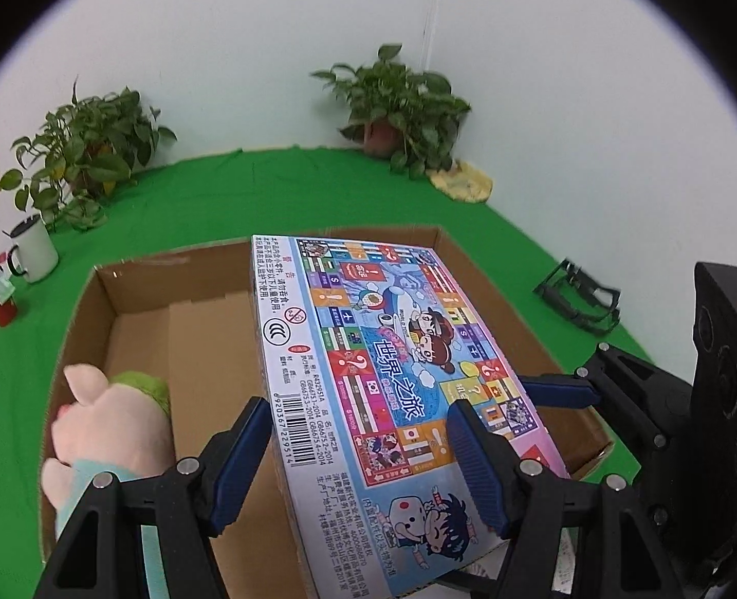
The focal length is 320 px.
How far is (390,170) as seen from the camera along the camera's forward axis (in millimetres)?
847

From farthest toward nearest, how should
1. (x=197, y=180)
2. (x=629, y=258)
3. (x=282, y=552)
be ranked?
(x=197, y=180) → (x=629, y=258) → (x=282, y=552)

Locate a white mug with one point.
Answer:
(33, 251)

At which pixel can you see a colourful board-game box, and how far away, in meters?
(383, 375), 0.139 meters

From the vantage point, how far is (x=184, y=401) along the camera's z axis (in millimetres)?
183

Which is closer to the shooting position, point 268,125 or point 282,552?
point 282,552

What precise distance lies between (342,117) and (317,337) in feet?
3.428

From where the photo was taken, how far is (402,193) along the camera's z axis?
73.0 cm

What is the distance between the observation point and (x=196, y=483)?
0.065m

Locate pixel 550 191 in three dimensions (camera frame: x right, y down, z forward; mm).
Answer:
(400, -244, 587)

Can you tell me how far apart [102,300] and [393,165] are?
0.772 m

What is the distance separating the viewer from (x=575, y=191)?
52.1 centimetres

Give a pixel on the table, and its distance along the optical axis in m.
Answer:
(306, 189), 0.677 m

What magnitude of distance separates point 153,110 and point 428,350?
1.053 meters

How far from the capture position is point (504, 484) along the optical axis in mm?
69

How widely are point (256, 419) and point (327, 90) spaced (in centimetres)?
107.4

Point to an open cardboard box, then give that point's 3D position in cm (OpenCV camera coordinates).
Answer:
(151, 292), at (-26.0, -1.2, 31.6)

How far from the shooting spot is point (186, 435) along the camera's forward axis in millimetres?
166

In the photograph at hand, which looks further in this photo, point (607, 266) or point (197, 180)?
point (197, 180)

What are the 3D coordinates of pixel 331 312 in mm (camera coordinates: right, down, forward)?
(-18, 6, 153)

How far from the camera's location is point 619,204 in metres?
0.429
